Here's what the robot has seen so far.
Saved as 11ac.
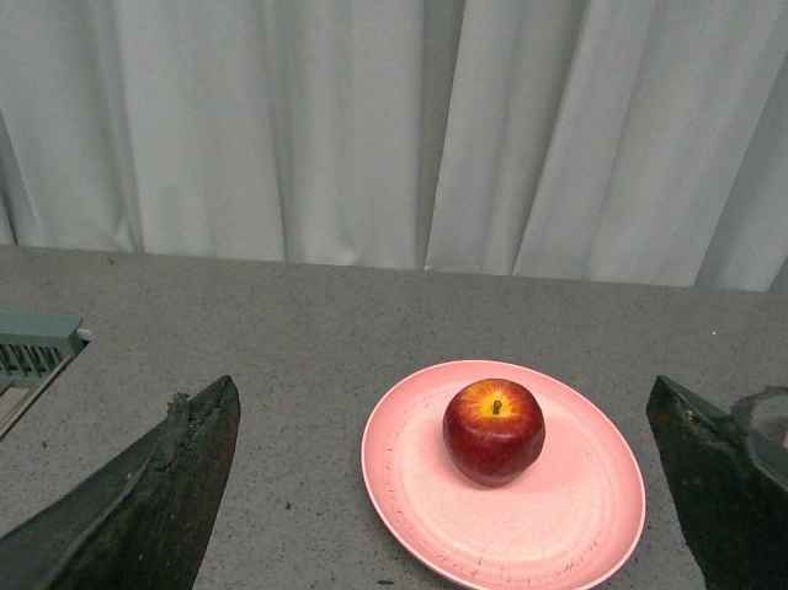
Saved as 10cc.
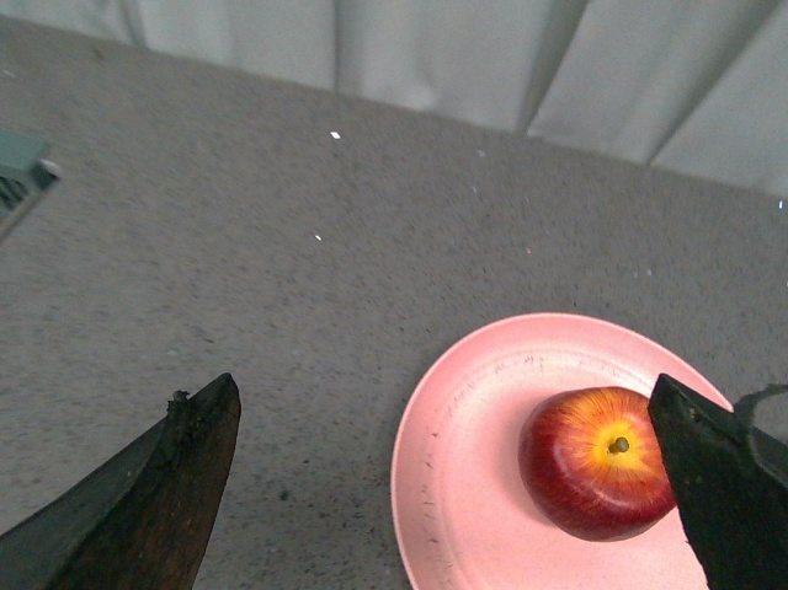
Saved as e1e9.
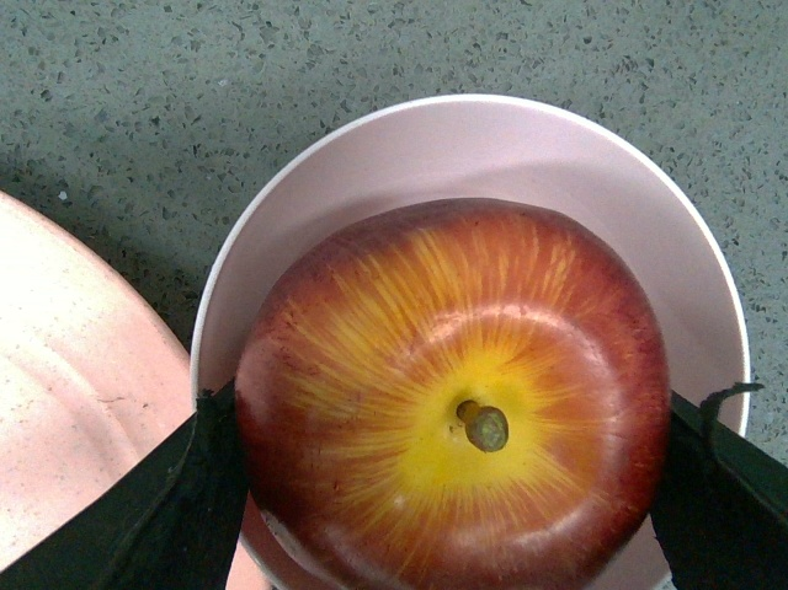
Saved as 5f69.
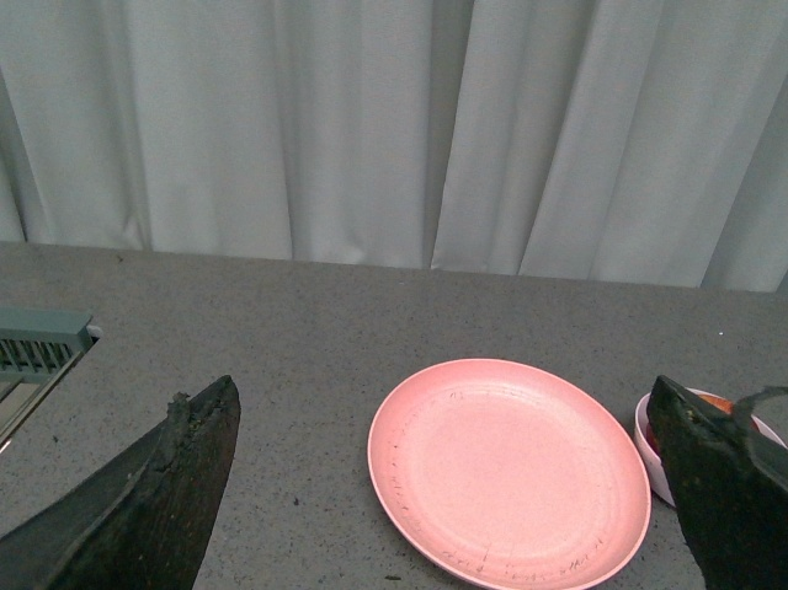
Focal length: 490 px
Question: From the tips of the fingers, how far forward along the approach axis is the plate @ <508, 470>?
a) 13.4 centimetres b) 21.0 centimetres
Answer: b)

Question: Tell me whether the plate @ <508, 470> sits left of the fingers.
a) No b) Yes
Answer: a)

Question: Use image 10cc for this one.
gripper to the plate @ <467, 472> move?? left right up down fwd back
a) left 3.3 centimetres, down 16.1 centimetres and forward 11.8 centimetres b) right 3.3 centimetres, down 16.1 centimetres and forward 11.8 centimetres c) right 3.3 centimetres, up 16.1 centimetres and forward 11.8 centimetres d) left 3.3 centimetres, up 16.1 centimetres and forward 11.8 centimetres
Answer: b)

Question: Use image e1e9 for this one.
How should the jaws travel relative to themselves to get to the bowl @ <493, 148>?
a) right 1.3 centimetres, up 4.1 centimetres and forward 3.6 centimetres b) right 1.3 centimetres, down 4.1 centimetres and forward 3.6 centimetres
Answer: a)

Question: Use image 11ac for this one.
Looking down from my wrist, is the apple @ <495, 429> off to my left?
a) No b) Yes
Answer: a)

